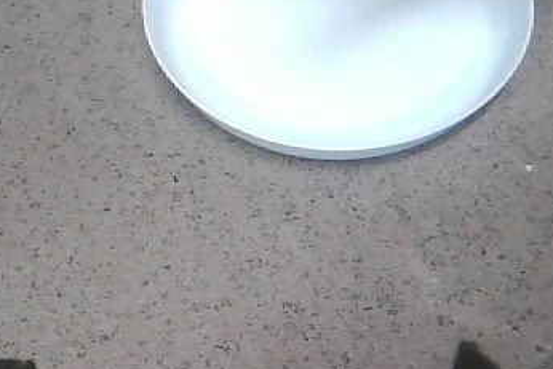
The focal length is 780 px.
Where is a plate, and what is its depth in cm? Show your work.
Position in the image: (338, 26)
Opposite edges: (146, 25), (531, 25)
Size in the image = 531 - 146 = 385 px
True size ≈ 17.8 cm
Distance from the camera = focal length · true size / size in the image = 780 · 17.8 / 385 = 36.1 cm
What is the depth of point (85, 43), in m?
0.390
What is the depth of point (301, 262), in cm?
32.7
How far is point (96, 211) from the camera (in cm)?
34.2
